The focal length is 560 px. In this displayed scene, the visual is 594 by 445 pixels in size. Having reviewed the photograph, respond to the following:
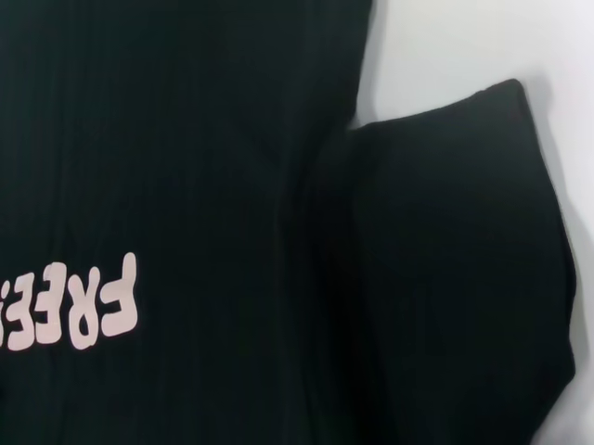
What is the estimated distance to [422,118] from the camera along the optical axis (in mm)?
234

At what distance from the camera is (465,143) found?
21.9 centimetres

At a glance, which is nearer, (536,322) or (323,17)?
(536,322)

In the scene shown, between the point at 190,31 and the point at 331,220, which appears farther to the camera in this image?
the point at 190,31

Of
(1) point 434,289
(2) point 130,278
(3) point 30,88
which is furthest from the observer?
(3) point 30,88

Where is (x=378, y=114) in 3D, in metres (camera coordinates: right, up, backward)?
(0.034, 0.049, -0.252)

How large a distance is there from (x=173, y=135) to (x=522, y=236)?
0.706 feet

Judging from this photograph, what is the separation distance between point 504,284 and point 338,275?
70 mm

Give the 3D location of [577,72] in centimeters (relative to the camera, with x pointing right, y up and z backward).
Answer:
(9.7, 5.4, -20.1)

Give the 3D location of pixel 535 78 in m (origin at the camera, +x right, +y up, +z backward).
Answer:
(0.086, 0.054, -0.210)

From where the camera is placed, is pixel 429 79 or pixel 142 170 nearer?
pixel 429 79

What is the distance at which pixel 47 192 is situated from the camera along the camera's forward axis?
41.9cm

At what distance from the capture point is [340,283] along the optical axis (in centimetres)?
24.1

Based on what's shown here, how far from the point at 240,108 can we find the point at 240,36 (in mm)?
43

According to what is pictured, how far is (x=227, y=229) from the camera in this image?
0.966ft

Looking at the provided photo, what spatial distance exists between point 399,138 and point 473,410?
110 mm

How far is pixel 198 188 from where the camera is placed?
1.034 ft

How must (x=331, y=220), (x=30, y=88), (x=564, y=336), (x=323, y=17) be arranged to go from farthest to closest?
(x=30, y=88) → (x=323, y=17) → (x=331, y=220) → (x=564, y=336)

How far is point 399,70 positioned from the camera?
0.249m

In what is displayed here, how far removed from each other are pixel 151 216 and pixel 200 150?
2.05 inches

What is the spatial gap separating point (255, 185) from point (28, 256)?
0.228m

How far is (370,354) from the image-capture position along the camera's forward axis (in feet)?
0.748

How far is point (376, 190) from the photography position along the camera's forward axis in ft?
0.787
